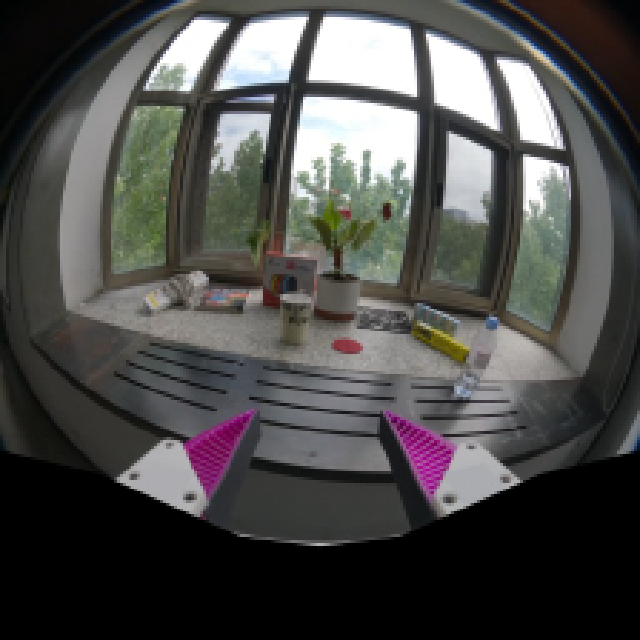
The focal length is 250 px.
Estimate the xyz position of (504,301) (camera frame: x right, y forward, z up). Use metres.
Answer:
(1.100, 1.192, 0.106)

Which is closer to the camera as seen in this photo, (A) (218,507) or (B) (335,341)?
(A) (218,507)

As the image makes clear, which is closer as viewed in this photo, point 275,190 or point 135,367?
point 135,367

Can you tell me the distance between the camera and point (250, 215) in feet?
3.89

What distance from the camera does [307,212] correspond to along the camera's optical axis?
1181mm

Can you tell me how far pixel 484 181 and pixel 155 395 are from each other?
1.68 m

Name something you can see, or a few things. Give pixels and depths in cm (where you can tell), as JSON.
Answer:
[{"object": "clear plastic water bottle", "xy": [478, 352]}, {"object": "small red disc", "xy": [350, 350], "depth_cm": 72.4}, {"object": "dark table", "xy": [315, 401], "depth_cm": 50.6}, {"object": "red box", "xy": [290, 278], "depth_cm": 96.0}, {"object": "potted plant", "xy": [341, 278], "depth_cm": 95.5}, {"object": "small grey cup", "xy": [295, 315], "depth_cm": 68.9}]

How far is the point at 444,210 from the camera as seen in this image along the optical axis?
43.42 inches

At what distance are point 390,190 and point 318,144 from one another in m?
0.43

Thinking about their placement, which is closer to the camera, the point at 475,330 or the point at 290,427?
the point at 290,427

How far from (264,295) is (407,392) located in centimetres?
67.4

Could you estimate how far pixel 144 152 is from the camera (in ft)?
2.74

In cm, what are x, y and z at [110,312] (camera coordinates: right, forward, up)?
(-86.8, 74.7, 2.6)

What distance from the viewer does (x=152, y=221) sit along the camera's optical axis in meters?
1.09

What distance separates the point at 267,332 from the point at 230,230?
0.75 m

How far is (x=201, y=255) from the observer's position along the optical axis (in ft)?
4.13

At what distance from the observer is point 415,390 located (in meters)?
0.57

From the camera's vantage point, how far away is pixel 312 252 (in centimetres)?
124.7
